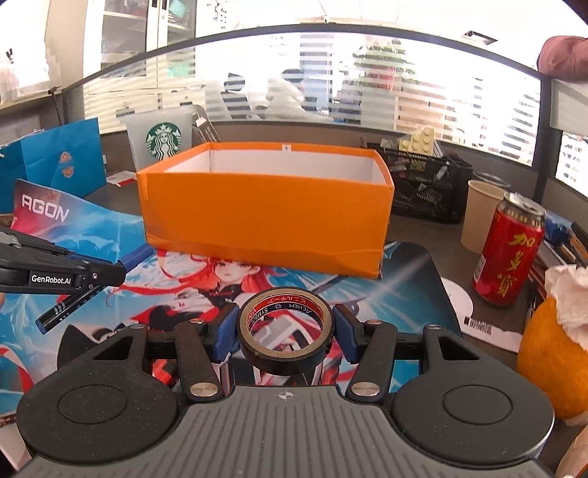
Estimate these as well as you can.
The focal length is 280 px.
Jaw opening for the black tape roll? 0.045 meters
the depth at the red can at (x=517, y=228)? 0.191 meters
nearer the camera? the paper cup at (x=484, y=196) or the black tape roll the black tape roll
